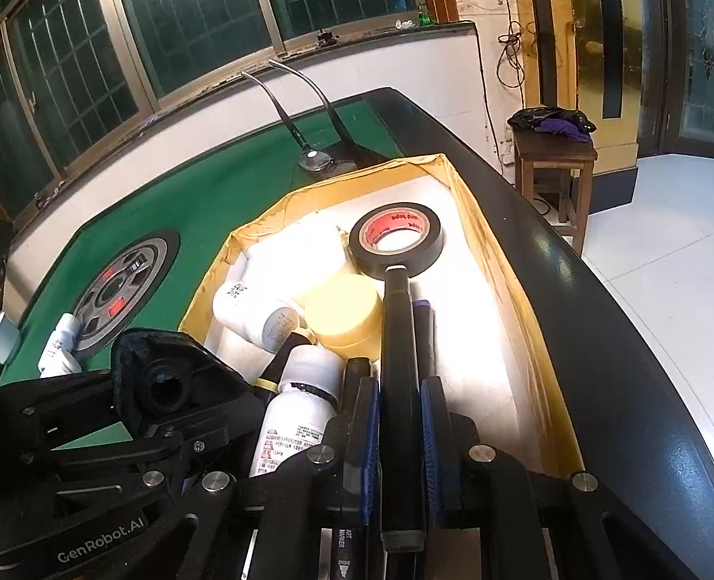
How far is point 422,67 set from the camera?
1170 millimetres

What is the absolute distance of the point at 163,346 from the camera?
0.123 m

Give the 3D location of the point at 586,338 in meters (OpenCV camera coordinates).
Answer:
(0.125, 0.026, 0.156)

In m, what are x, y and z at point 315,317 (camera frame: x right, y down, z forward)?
(-0.022, 0.014, 0.177)

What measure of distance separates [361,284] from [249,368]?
9.2cm

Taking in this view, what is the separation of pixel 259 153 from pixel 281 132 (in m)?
0.095

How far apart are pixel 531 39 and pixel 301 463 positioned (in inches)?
64.51

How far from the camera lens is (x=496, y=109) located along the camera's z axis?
1.316m

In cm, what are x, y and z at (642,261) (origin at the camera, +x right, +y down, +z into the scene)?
(115.6, -13.1, 104.4)

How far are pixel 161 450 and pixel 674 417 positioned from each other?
22.2 cm

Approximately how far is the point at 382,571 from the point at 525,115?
130.1cm

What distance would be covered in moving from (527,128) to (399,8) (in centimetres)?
76.9

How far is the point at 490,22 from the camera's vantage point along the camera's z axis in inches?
40.67

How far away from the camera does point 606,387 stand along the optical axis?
13.3 cm

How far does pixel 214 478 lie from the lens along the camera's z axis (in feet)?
0.229

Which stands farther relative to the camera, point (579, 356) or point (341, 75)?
point (341, 75)

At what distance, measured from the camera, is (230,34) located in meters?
1.079

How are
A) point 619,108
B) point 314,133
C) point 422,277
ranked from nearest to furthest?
point 422,277
point 314,133
point 619,108

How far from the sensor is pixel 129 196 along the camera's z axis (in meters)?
0.700

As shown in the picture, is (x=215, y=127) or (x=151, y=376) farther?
(x=215, y=127)

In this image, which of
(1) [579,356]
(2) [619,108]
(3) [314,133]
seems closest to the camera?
(1) [579,356]

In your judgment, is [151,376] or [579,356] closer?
[151,376]

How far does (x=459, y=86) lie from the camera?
1.236m
